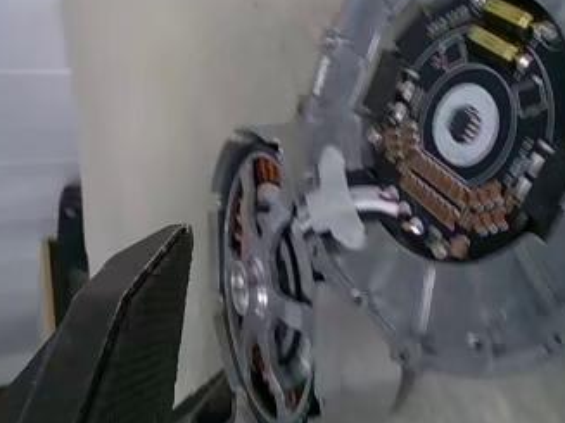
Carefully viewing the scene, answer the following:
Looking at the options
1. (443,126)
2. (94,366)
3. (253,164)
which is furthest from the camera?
(253,164)

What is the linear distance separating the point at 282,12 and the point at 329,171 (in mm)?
101

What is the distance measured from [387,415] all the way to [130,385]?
10.3 cm

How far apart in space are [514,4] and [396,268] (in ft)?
0.169

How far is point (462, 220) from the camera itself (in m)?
0.115

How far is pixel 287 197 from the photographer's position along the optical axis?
0.154 metres

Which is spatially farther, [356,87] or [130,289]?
[356,87]

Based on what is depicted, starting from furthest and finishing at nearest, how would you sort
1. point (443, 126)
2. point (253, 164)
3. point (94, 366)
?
point (253, 164)
point (443, 126)
point (94, 366)

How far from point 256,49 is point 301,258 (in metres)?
0.112

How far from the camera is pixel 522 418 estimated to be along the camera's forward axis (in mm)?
127

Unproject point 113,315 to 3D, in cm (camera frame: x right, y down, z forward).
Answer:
(-1.9, 1.2, 8.0)

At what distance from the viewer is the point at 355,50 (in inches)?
5.34

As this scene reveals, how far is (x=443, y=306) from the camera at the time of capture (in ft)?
0.383

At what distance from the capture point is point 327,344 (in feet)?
0.486

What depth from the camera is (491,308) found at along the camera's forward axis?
10.8 cm

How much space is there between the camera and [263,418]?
0.172 meters

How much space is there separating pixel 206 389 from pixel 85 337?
0.168 meters

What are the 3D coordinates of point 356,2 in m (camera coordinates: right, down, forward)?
(0.015, -0.042, 0.133)

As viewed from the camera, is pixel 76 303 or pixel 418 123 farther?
pixel 418 123

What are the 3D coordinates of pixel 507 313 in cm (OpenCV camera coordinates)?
(3.5, 1.6, 10.5)

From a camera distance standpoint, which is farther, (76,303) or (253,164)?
(253,164)

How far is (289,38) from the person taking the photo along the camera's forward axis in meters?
0.214

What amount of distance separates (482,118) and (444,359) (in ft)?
0.135
